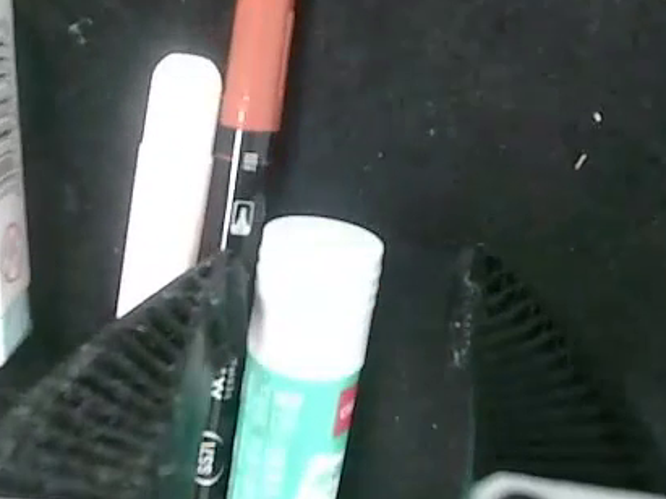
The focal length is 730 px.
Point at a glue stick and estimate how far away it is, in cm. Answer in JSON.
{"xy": [320, 263], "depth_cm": 11.3}
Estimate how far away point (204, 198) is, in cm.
11.9
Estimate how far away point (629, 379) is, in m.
0.138
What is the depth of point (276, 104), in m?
0.116
